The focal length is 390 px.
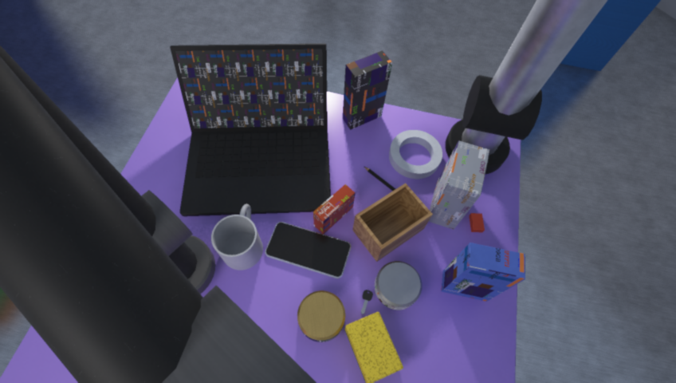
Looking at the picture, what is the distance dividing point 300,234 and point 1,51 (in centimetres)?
53.9

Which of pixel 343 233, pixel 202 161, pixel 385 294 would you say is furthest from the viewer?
pixel 202 161

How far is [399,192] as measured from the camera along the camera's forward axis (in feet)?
2.501

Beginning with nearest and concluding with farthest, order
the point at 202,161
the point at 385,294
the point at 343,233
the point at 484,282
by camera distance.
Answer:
the point at 484,282 < the point at 385,294 < the point at 343,233 < the point at 202,161

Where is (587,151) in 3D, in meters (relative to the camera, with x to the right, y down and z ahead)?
(1.116, -0.180, 1.728)

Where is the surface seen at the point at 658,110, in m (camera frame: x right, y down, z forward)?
(1.541, -0.388, 1.852)

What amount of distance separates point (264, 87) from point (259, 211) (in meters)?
0.265

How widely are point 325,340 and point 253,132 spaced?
47.7cm

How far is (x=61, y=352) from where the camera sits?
19.3 centimetres

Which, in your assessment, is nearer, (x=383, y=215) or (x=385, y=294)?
(x=385, y=294)

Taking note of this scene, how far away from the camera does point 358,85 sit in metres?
0.781

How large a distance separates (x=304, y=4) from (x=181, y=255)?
188.2cm

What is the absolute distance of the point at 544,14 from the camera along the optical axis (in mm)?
537

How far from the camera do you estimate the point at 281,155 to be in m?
0.851

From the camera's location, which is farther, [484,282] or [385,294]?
[385,294]

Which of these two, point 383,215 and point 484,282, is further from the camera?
point 383,215

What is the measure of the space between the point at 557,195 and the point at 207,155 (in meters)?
1.437

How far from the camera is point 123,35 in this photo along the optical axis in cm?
197.8

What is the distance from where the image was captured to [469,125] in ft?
2.464

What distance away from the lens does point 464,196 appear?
67.7 cm

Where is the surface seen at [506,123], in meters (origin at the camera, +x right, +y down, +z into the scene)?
(0.316, -0.128, 0.722)

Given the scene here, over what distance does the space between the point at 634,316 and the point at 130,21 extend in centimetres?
262.1

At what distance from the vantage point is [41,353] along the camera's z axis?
2.181ft
